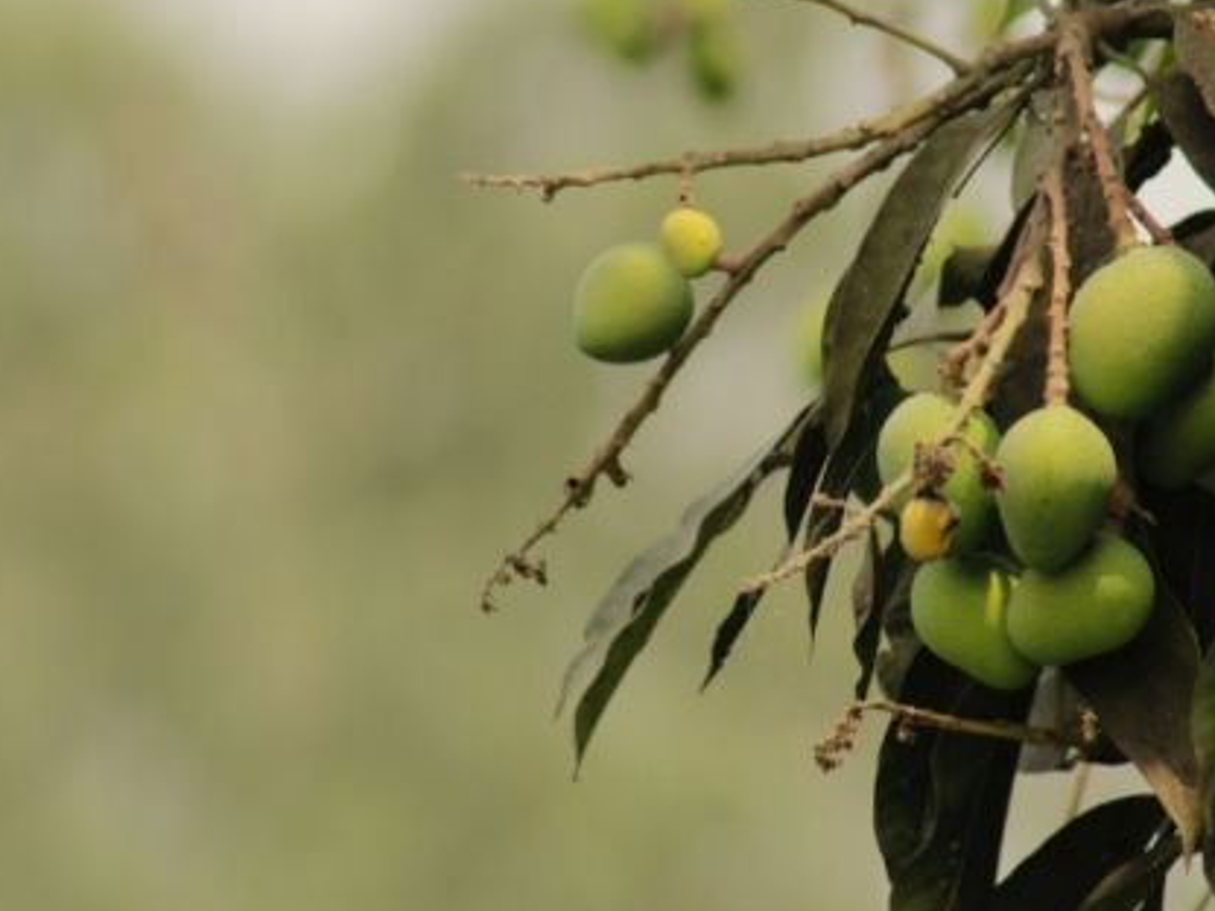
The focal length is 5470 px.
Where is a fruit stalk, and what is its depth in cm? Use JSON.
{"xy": [705, 328], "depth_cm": 223.8}
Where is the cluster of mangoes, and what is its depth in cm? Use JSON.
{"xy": [1064, 474], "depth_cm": 196.6}
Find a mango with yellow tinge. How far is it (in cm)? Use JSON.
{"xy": [1143, 331], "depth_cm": 200.5}
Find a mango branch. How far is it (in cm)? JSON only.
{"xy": [848, 132], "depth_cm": 219.0}
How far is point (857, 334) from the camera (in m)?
2.163
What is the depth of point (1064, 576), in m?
2.024
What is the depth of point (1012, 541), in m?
2.018
